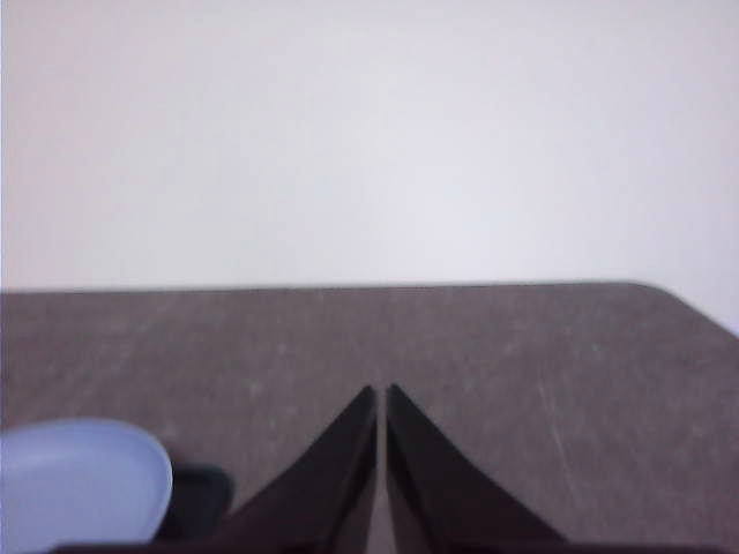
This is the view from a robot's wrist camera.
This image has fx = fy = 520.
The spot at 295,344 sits 59.5 centimetres from the camera.
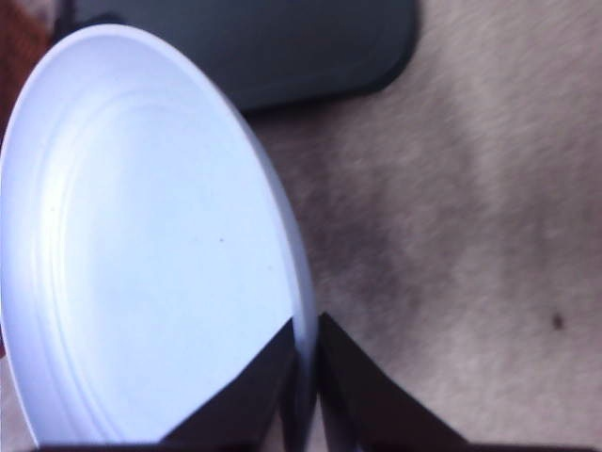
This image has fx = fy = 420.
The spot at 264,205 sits 9.4 centimetres from the camera.
